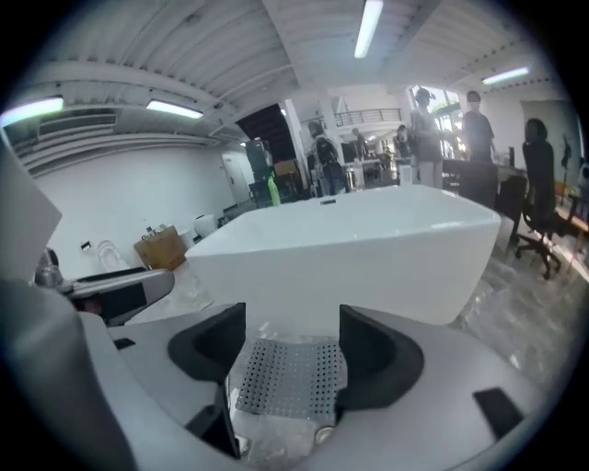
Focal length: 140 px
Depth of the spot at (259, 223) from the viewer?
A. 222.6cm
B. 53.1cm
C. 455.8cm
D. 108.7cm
D
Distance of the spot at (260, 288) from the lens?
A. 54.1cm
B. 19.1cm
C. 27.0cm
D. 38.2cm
A
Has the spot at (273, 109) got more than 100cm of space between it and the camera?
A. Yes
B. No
A
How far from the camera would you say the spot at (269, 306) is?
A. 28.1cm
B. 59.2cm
B
